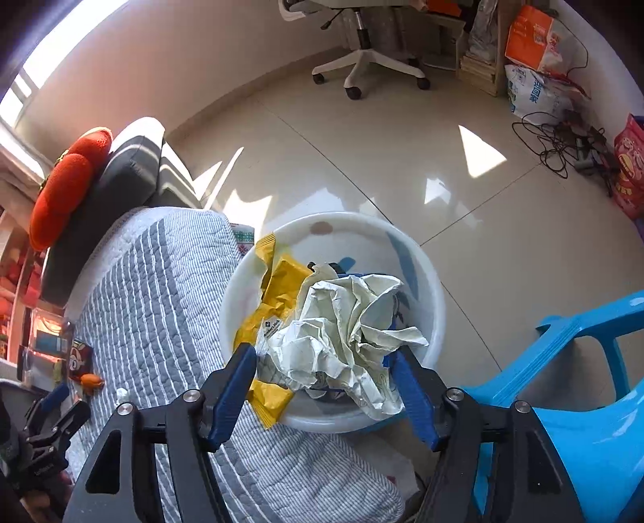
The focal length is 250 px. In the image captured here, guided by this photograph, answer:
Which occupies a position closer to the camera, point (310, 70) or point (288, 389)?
point (288, 389)

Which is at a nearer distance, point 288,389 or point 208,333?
point 288,389

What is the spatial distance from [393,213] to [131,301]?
0.58 meters

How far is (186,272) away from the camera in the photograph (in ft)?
0.96

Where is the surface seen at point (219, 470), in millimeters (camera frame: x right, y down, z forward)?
(-109, 198, 189)

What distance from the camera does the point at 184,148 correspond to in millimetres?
1057

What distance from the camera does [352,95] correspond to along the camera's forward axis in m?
0.80

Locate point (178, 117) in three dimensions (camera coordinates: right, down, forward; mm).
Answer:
(-853, -976, 1033)

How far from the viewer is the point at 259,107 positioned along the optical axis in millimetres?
993

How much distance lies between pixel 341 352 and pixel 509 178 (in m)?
0.74

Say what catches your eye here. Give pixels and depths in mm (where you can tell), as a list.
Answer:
- white trash bin (436, 322): 167 mm
- large crumpled white paper (345, 330): 136 mm
- yellow bag (277, 289): 200 mm
- blue plastic stool (590, 446)

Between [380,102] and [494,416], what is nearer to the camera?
[494,416]

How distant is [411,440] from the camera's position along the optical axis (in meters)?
0.38

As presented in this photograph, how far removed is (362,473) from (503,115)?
116.7 cm

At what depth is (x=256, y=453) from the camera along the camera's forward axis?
0.623 ft

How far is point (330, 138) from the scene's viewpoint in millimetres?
739

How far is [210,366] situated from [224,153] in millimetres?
958

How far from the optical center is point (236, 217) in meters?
0.70
